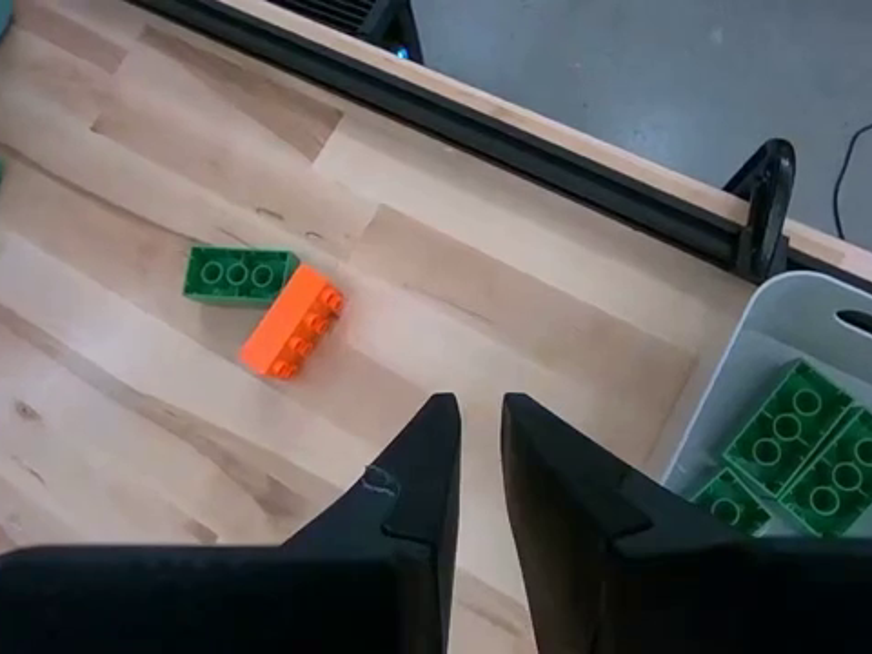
<question>For my lab report, what is the width of the orange block at (302, 315)?
A: 2cm
B: 1cm
C: 3cm</question>
<answer>C</answer>
<question>The orange block at (302, 315), length end to end?
A: 9cm
B: 6cm</question>
<answer>B</answer>
<question>Depth reading at the orange block at (302, 315)?
A: 33cm
B: 72cm</question>
<answer>A</answer>
